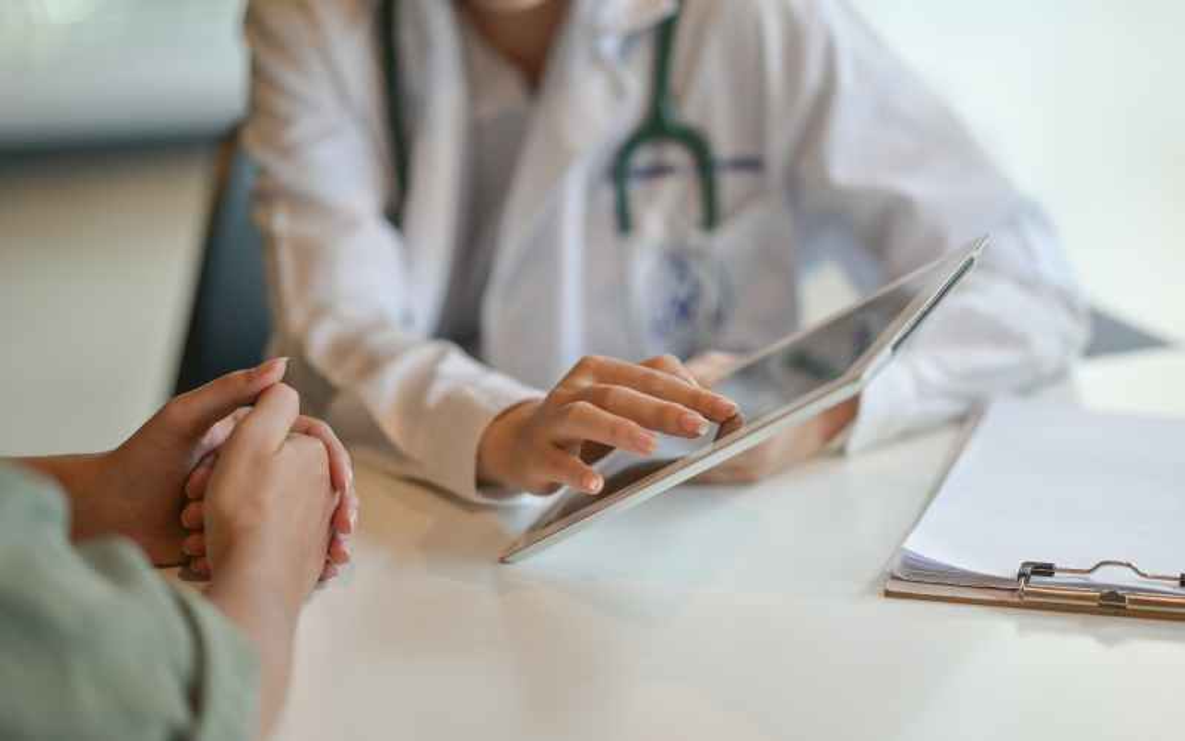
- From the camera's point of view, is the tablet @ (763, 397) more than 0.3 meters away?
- yes
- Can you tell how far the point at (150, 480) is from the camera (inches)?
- Depth: 25.8 inches.
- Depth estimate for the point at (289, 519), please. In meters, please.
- Approximately 0.623 meters.
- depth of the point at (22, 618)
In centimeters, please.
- 47.2 centimeters from the camera.
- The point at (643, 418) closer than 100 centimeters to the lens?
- yes
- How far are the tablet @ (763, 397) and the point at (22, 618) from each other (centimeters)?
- Estimated: 35.0 centimeters.
